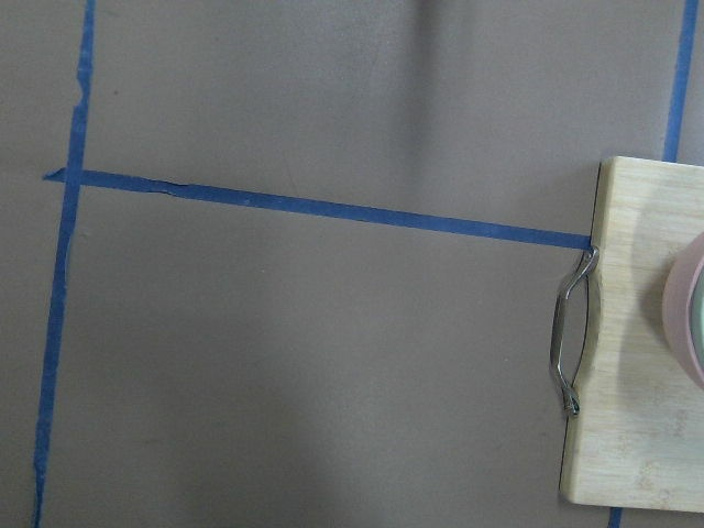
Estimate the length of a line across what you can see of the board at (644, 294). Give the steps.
True size ≈ 23.6 cm
Opposite edges: (631, 506), (653, 162)
Size in the image = √((653 - 631)² + (506 - 162)²) = 345 px
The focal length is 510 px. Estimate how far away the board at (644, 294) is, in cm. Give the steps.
Distance from the camera = focal length · true size / size in the image = 510 · 23.6 / 345 = 34.9 cm
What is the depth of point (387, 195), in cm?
34.5
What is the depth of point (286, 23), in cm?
33.7
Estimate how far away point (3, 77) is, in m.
0.327
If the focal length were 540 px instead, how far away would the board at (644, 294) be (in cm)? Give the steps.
Distance from the camera = focal length · true size / size in the image = 540 · 23.6 / 345 = 36.9 cm
